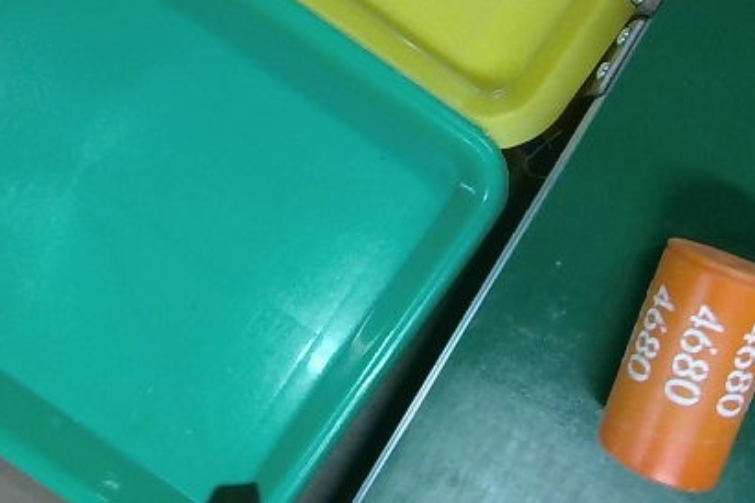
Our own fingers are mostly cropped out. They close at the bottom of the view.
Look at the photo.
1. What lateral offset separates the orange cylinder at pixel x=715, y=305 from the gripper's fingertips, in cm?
right by 7.8 cm
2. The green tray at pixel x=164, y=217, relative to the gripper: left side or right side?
left
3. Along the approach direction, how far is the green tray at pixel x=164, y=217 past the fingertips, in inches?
roughly 9.5 in
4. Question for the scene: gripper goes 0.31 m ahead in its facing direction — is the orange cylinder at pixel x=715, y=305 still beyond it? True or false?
false
